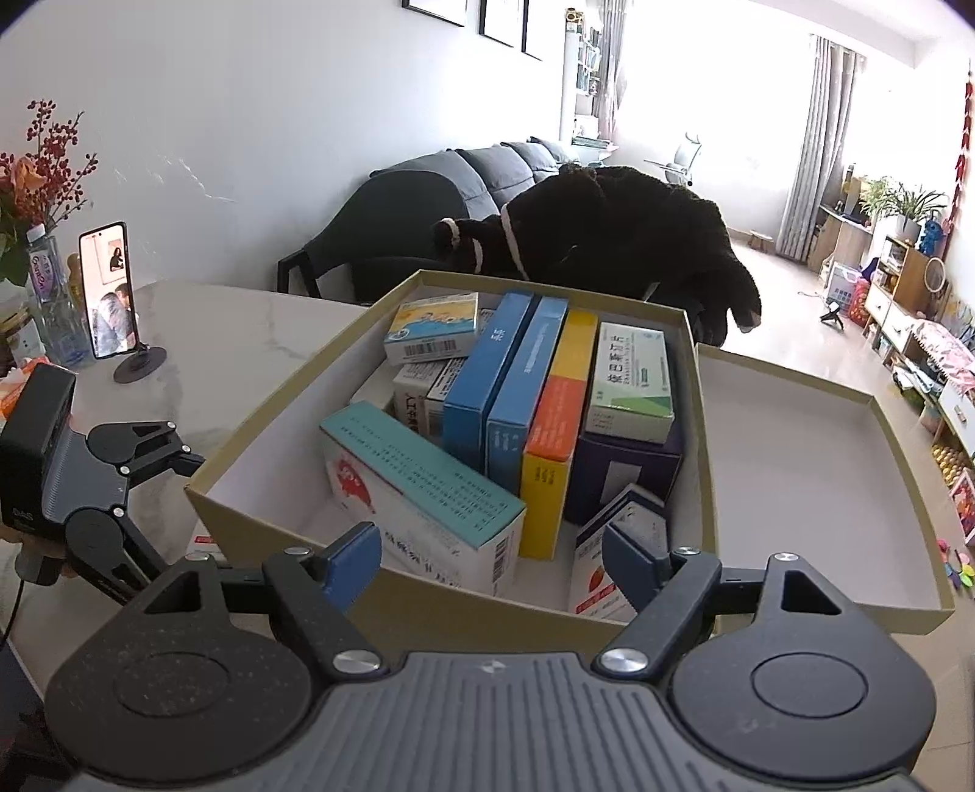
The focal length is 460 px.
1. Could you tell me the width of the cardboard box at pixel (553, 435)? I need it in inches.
1.0 inches
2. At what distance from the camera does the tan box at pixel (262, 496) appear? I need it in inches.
9.7 inches
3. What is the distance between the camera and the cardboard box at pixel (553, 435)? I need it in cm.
25.1 centimeters
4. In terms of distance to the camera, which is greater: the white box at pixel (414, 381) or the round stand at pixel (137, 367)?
the round stand
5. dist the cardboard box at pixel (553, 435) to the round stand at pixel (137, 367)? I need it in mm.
558 millimeters
